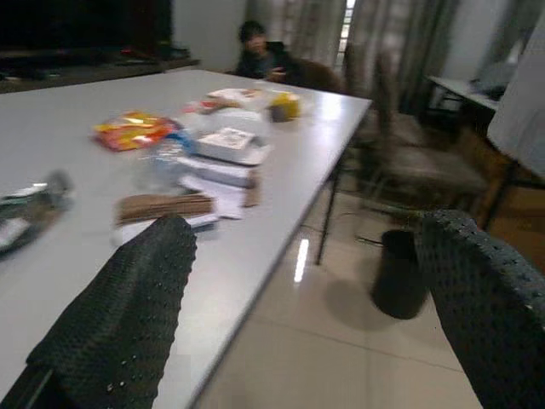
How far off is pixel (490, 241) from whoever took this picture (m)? about 0.075 metres
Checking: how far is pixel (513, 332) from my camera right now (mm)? about 61 millimetres
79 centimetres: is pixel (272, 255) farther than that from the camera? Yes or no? no
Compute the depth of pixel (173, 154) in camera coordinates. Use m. about 0.415 metres
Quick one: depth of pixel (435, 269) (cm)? about 8.7 centimetres
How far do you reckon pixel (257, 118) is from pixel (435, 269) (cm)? about 59.9 centimetres
